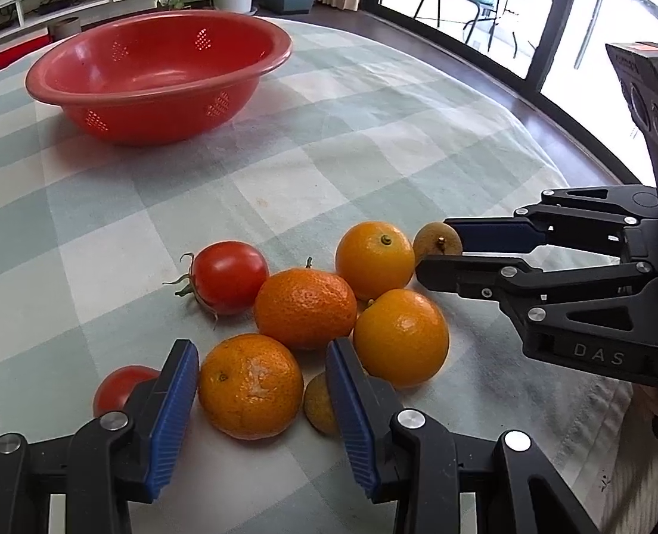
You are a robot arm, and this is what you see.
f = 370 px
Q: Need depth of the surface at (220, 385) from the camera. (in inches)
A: 4.4 in
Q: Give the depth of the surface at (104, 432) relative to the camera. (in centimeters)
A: 6.6 cm
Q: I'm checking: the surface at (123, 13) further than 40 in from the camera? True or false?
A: true
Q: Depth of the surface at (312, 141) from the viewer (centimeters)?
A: 24.4 cm
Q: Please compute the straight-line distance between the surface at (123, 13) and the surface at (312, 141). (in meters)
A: 2.259 m
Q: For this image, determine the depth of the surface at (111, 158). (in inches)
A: 7.9 in
